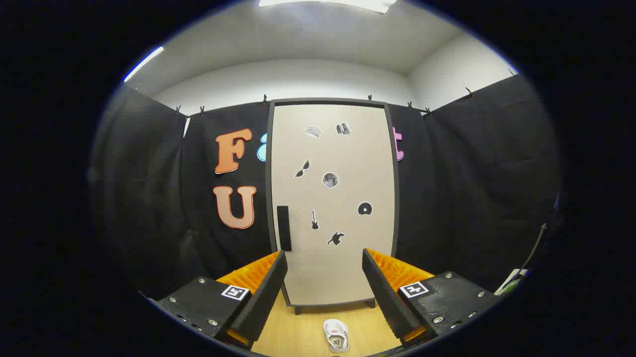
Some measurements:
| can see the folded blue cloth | N |
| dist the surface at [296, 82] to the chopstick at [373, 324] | not in the image |
| est. distance the surface at [376, 141] to the tall beige shoe cabinet at [343, 158] | 12.1 cm |
